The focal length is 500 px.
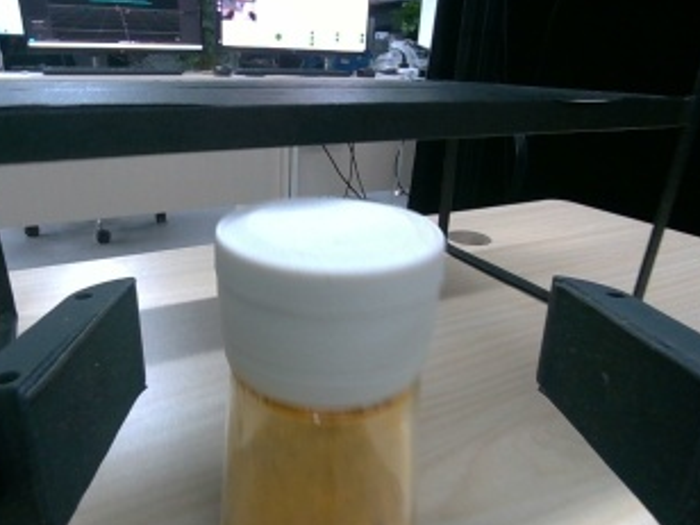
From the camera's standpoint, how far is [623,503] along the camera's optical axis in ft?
0.729

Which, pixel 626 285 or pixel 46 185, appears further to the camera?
pixel 46 185

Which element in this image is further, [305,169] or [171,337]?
[305,169]

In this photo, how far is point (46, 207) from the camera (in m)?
1.256

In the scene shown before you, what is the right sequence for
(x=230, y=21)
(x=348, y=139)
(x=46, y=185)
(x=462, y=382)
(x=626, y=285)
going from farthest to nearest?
(x=230, y=21) → (x=46, y=185) → (x=626, y=285) → (x=462, y=382) → (x=348, y=139)

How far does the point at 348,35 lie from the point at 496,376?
1661mm

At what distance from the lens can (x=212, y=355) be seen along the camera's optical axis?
30.9cm

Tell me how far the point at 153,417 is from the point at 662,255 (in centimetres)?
52.1

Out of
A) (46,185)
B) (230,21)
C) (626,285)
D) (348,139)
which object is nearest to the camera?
(348,139)

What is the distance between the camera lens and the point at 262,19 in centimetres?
161.1

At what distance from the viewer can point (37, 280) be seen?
0.399m

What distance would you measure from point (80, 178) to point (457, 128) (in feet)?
4.313

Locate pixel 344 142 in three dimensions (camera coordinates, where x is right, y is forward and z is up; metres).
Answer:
(-0.003, 0.198, 0.048)

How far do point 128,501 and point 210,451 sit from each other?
4.3 cm

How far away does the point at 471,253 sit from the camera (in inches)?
19.82

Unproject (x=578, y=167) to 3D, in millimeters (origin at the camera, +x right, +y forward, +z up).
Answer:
(594, 1354, 250)

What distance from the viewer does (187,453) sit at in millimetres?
228

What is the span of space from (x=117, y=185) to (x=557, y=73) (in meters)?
1.208

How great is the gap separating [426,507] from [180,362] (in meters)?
0.169

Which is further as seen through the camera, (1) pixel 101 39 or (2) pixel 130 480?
(1) pixel 101 39

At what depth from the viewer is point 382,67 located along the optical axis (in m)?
1.875

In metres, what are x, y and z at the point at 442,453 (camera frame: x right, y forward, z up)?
(0.044, 0.243, -0.092)

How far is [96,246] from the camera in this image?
176.6 cm
